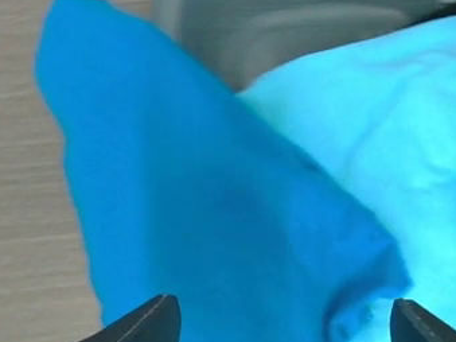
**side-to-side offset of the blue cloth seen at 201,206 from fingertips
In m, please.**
Left by 0.039 m

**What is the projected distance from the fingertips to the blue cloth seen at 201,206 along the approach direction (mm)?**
85 mm

